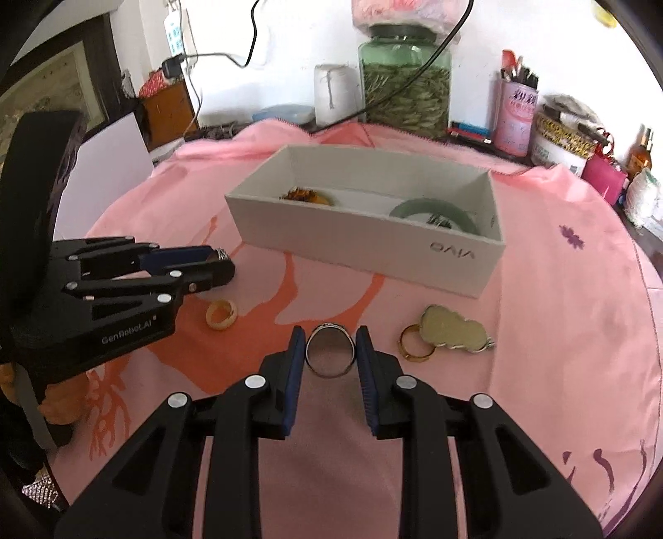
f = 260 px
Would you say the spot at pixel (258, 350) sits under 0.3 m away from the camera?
yep
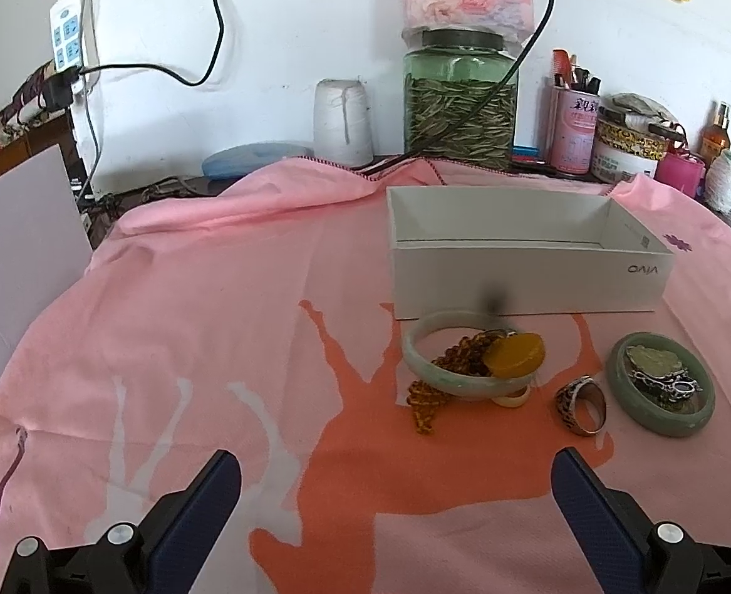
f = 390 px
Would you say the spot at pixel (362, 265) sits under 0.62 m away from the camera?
yep
